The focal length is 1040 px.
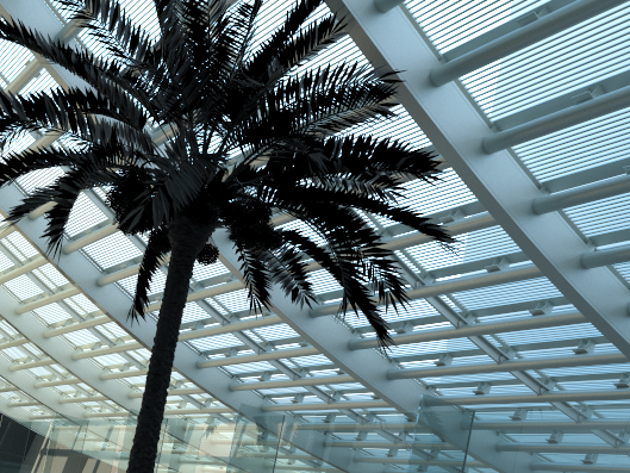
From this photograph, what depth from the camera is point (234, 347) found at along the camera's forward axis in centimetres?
2206

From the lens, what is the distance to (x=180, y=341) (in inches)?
875

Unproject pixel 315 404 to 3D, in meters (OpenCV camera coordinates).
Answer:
(0.01, 3.50, 21.85)

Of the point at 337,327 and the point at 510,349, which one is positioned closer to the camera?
the point at 510,349

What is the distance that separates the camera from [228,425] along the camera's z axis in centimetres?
1116

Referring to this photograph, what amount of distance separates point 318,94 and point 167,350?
9.13 feet

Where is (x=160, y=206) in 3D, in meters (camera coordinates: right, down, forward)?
(-1.26, -0.23, 8.67)

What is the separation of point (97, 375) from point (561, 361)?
16.4 metres

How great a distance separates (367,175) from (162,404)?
11.4 ft

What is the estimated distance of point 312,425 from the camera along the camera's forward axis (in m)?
9.70

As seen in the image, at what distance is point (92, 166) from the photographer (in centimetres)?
965

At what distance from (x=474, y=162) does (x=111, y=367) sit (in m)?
18.3

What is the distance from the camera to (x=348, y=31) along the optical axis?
11.6 m

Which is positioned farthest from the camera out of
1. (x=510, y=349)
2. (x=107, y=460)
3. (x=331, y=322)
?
(x=331, y=322)

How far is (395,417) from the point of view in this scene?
28.4ft

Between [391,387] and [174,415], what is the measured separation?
12236 millimetres

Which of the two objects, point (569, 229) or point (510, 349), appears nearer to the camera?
point (569, 229)

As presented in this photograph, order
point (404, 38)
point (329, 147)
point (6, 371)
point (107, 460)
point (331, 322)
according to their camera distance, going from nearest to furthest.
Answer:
1. point (329, 147)
2. point (404, 38)
3. point (107, 460)
4. point (331, 322)
5. point (6, 371)

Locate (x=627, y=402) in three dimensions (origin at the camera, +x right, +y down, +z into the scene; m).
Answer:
(4.81, 2.52, 16.04)

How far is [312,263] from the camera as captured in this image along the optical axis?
1629cm

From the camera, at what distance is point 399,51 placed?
11.6 metres

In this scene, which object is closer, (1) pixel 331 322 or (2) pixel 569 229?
(2) pixel 569 229

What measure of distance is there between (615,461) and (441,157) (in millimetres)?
6559
